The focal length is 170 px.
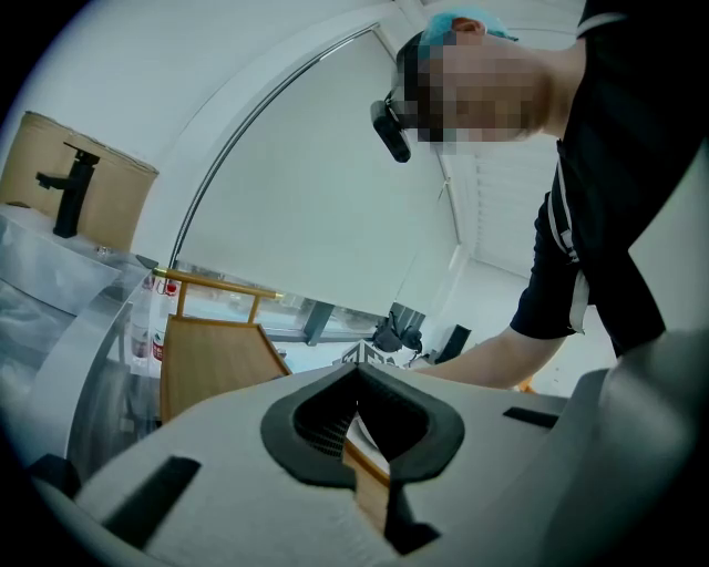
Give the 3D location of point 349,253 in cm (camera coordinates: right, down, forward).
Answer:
(-2.5, -18.0, 106.3)

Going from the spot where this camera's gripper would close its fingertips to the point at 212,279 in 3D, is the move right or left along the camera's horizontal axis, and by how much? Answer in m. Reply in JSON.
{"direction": "left", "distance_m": 0.415}

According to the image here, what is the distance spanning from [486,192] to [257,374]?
10.421ft

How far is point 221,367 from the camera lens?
301mm

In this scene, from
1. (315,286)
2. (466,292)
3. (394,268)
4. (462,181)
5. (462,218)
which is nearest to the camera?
(315,286)

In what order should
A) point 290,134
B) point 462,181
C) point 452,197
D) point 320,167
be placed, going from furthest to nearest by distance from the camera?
point 452,197, point 462,181, point 320,167, point 290,134

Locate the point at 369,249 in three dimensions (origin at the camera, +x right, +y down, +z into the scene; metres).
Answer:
(0.116, -0.227, 1.190)

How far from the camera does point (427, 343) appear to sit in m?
3.27

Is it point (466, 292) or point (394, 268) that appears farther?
point (466, 292)

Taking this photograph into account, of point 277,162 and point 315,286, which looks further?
point 315,286

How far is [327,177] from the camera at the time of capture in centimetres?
77.1

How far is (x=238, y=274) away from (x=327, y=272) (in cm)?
48.8

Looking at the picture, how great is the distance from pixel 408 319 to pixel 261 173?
2574 mm

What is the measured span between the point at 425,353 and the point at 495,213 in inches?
123.82

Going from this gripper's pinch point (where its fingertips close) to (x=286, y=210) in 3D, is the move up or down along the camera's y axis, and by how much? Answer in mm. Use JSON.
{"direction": "up", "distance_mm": 371}

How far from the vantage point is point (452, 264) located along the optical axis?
3181 millimetres

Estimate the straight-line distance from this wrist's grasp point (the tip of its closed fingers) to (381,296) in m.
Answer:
1.45

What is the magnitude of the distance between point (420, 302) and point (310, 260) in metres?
2.08

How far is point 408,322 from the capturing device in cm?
258.1

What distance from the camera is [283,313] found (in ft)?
4.02

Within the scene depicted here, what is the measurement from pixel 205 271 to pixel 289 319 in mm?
750

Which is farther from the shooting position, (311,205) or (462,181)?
(462,181)

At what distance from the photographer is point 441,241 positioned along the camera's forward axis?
2302 mm

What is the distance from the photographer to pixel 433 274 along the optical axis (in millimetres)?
2481

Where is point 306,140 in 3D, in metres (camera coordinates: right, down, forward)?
(-0.217, -0.652, 0.621)

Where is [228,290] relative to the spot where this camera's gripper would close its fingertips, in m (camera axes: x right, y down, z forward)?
(-0.383, -0.024, 0.325)

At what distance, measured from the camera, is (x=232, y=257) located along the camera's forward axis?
1.957 feet
